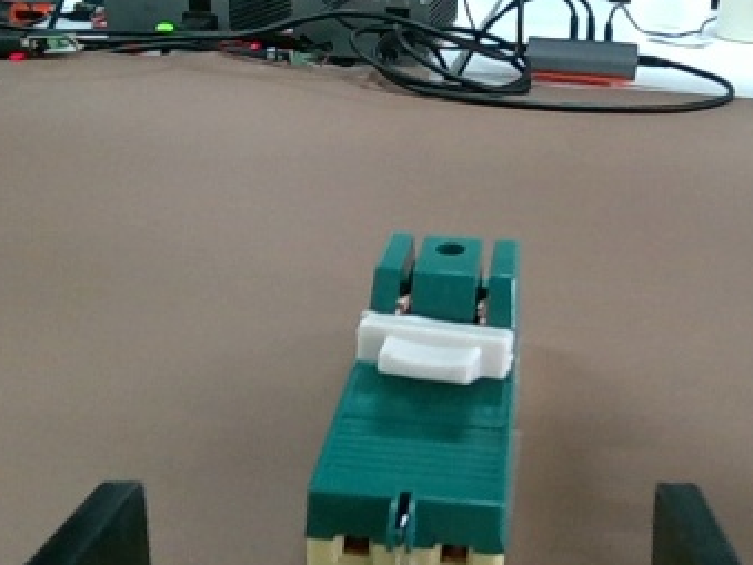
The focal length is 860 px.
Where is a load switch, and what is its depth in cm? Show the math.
Location: (414, 443)
Edges: (337, 410), (514, 423)
Apparent size = sqrt((514 - 337)**2 + (423 - 410)**2) = 177 px
Real size ~ 4.3 cm
Depth = focal length * real size / apparent size = 860 * 4.3 / 177 = 20.9 cm
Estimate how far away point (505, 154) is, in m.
0.51
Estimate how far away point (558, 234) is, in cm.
40.1
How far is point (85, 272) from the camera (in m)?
0.34
